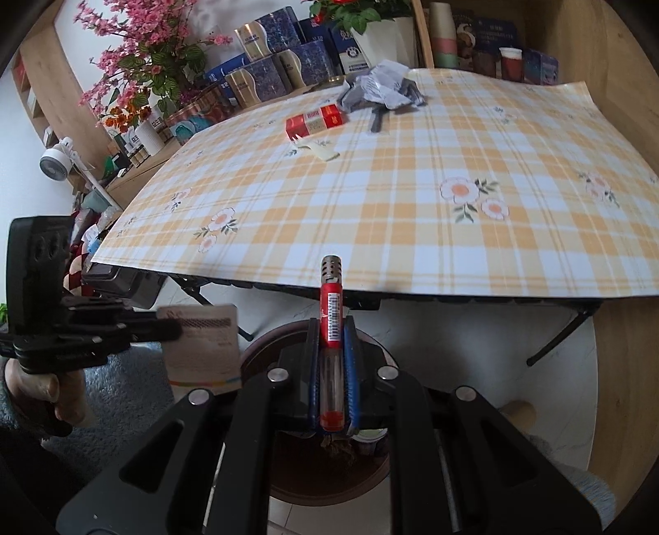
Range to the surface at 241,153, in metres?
0.408
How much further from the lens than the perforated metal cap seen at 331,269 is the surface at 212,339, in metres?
0.060
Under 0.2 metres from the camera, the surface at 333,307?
Yep
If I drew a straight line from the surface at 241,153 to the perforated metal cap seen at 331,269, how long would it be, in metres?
0.384
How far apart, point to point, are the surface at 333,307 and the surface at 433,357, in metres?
0.566
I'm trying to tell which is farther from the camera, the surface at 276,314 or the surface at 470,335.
surface at 276,314
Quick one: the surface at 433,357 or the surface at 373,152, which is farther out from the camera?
surface at 433,357
